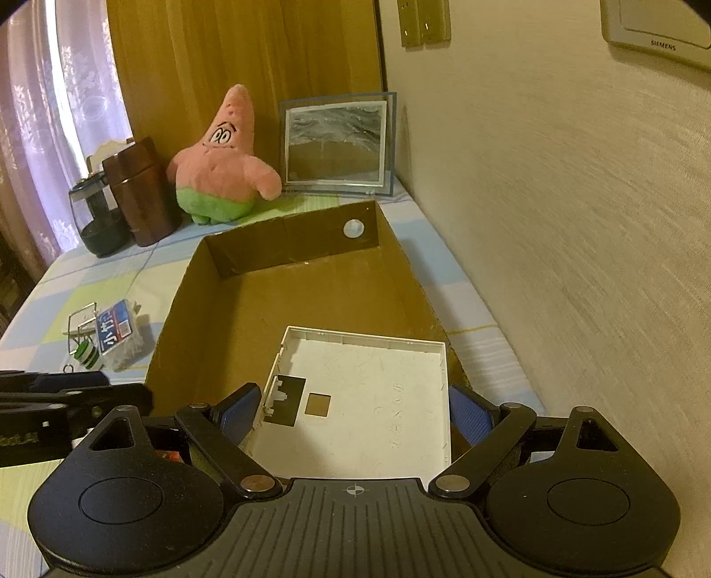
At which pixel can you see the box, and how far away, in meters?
(266, 302), 0.355 meters

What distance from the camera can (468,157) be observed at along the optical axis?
29.2 cm

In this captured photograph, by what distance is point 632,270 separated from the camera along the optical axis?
4.86 inches

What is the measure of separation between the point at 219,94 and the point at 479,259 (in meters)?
0.529

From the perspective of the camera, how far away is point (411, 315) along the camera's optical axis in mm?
293

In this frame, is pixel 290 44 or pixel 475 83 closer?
pixel 475 83

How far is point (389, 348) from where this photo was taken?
161 millimetres

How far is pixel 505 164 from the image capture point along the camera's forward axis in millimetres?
229

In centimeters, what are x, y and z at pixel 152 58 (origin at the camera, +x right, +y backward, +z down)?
(-37.3, -39.5, -46.0)

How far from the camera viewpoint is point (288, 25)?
415 millimetres

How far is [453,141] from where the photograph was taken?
318 mm

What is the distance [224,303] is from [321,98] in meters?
0.382

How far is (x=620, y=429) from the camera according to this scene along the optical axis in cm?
13.7

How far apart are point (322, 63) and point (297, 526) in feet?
2.095

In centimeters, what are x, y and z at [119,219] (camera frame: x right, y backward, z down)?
(-46.9, -52.3, -17.5)

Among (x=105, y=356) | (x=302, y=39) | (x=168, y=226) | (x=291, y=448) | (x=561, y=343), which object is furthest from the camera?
(x=168, y=226)

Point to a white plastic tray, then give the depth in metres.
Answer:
(369,391), 0.145 metres

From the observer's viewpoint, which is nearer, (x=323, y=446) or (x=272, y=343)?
(x=323, y=446)

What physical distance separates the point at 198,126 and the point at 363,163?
1.068ft
